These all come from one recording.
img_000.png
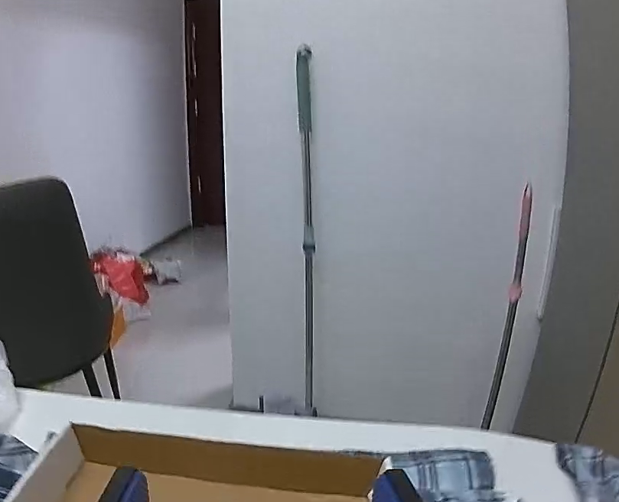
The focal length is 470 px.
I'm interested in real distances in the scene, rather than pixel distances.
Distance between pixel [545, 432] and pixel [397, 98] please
96cm
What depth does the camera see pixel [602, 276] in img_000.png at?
88cm
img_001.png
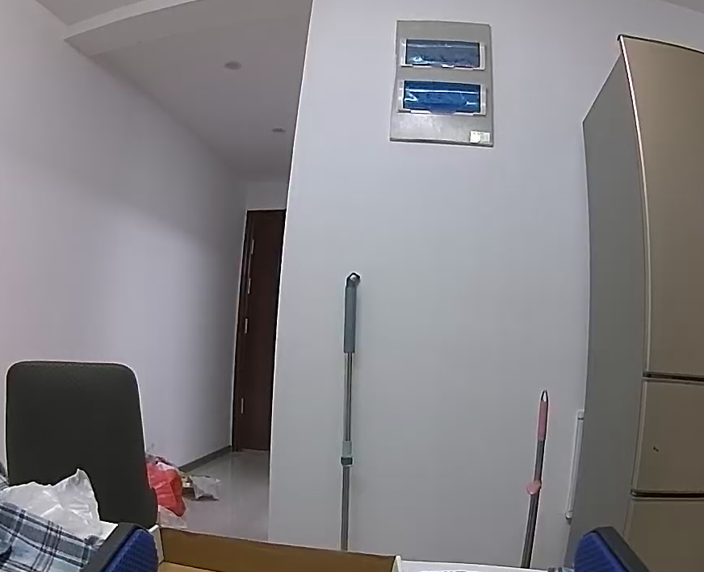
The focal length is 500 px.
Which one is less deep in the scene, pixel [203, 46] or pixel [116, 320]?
pixel [203, 46]
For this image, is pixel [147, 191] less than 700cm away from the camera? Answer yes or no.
yes
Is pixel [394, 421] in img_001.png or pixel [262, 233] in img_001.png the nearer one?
pixel [394, 421] in img_001.png
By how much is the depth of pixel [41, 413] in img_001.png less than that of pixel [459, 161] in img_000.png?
23cm
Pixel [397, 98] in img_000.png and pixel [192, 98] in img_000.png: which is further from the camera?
pixel [192, 98] in img_000.png
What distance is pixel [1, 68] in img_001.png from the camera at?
159cm
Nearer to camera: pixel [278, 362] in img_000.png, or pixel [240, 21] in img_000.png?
pixel [240, 21] in img_000.png
